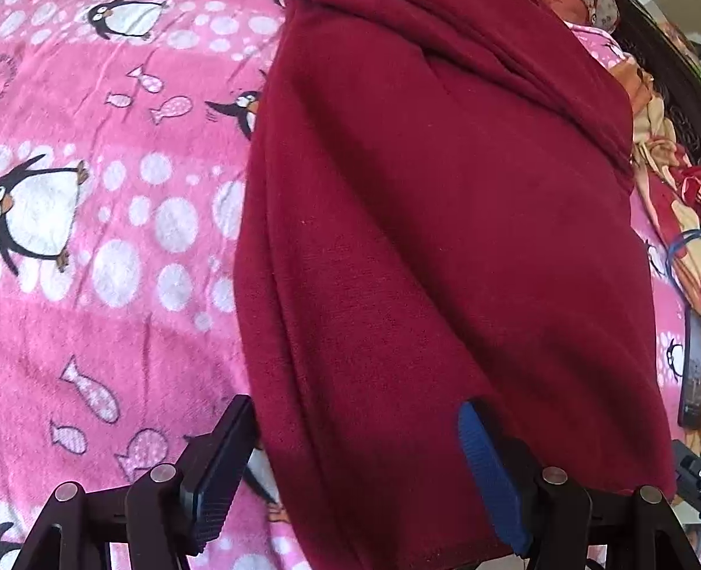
**How far does the spot at (361, 320) lie from the point of view of this shot in inches? Leave out the unit.**
4.7

**how far the spot at (644, 277) from the spot at (596, 62)
(in inches) Leave out the unit.**
10.0

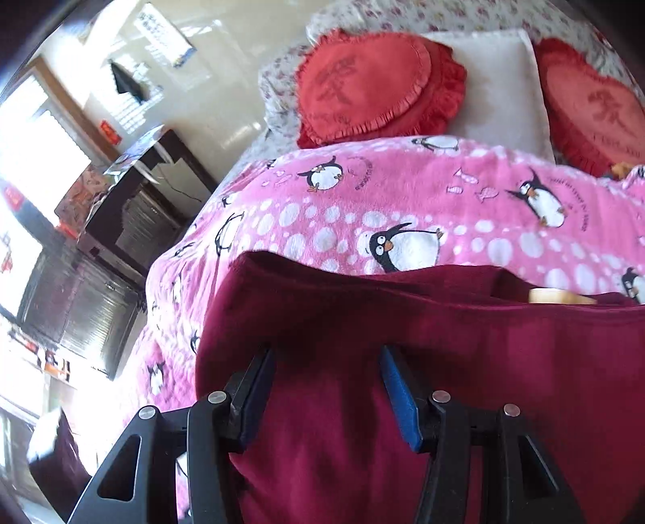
**How far does the spot at (456, 208) lie from the point of view of this shot in inches? Leave out the unit.**
6.2

**how far the spot at (256, 375) from the spot at (224, 218)
(in inches) Leave out the unit.**
9.6

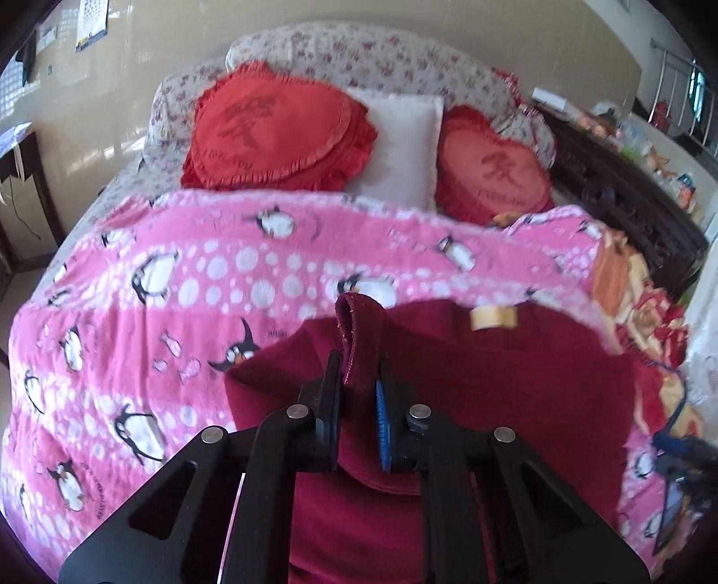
**How far does the spot at (258, 405) lie from the point of view of this shot in inches? Leave out the unit.**
5.1

**how far the spot at (323, 191) from the spot at (258, 405)
(in inches) Leave out the unit.**
17.2

